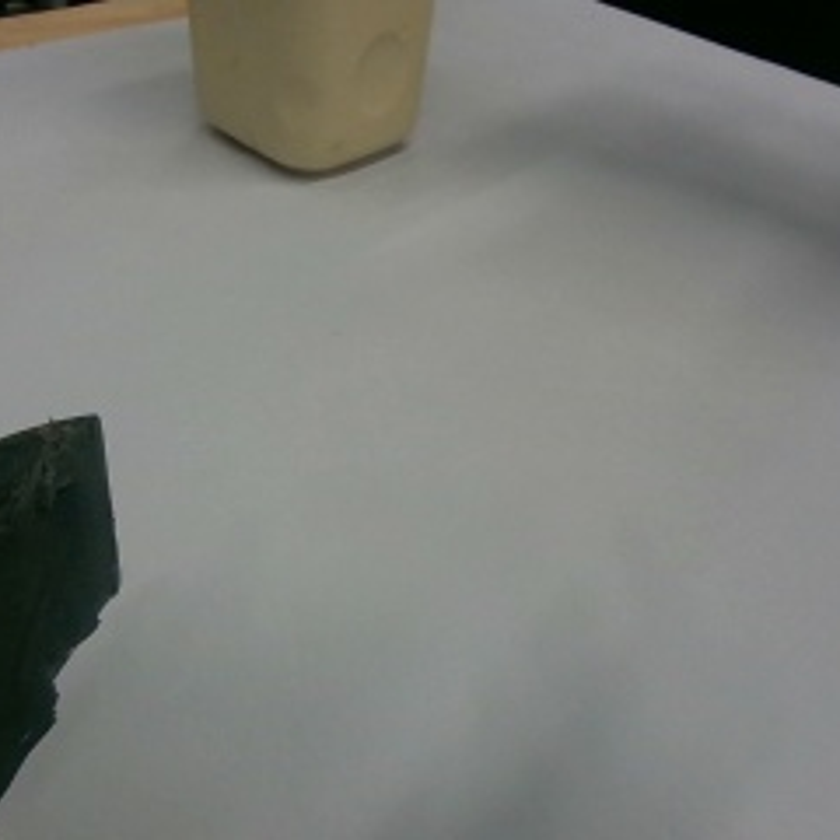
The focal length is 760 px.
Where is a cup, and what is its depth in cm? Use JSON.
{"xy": [313, 78], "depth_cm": 29.3}
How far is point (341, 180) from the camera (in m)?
0.331
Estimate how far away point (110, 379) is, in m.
0.225
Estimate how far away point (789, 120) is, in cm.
45.7
